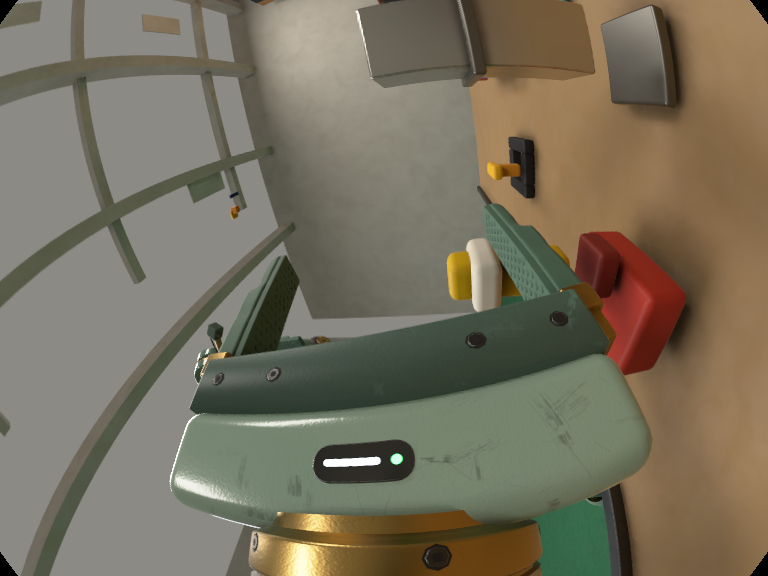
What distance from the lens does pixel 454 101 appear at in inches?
145.06

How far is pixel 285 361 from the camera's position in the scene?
0.07 m

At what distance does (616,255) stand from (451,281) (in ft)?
0.36

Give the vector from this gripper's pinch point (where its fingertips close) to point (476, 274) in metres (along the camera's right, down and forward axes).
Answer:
(0.051, 0.016, 0.000)

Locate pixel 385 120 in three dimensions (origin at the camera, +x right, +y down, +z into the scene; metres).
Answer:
(0.025, -2.743, 4.040)

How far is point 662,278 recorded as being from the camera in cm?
11.6

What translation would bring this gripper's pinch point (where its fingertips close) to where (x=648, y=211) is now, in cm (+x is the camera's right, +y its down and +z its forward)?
(21.6, -3.9, 0.0)

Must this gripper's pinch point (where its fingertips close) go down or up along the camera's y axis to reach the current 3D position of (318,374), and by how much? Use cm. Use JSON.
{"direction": "down", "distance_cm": 4.4}

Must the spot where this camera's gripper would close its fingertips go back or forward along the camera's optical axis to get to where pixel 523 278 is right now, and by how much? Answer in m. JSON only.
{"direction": "back", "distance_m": 0.049}

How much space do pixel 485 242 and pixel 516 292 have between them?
38 mm

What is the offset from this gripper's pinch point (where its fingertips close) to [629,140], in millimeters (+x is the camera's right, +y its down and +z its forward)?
(212, -104, 2)

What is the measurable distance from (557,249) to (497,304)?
0.181 ft

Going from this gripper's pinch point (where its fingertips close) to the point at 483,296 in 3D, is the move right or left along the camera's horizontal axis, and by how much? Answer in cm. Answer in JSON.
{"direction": "right", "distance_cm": 5.7}

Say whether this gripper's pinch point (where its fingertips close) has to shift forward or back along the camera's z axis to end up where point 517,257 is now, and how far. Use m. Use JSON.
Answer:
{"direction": "back", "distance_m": 0.049}

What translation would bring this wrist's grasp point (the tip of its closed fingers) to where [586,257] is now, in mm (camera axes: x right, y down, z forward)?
(134, 4, 1)

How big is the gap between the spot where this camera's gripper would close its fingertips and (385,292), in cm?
578.3

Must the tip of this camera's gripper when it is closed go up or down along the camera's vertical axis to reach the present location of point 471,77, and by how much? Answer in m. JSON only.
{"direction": "up", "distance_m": 0.100}

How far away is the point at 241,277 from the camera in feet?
12.38

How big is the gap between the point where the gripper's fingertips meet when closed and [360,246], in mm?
5349

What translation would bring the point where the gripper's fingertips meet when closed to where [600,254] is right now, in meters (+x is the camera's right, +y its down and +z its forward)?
(0.131, 0.004, -0.017)
